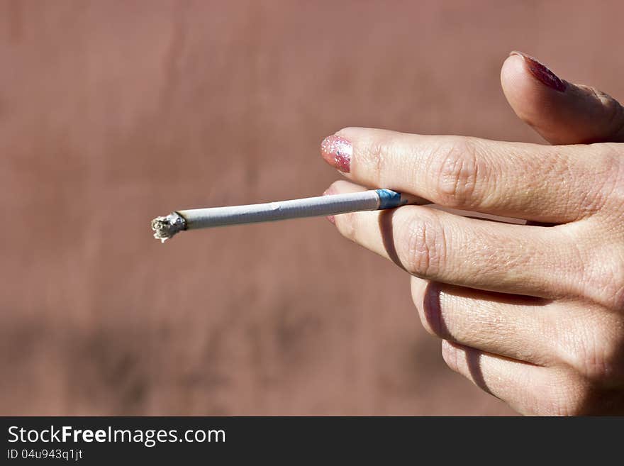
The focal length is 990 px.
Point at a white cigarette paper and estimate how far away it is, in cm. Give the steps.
Location: (277, 211)
Edges: (152, 225), (420, 198)
Size in pixels = sqrt((420 - 152)**2 + (225 - 198)**2) = 269 px
Actual size ~ 7.1 cm
Depth = focal length * actual size / size in pixels = 990 * 7.1 / 269 = 26.1 cm
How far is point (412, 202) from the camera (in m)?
0.31
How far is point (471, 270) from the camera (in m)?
0.29
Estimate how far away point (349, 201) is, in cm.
28.2
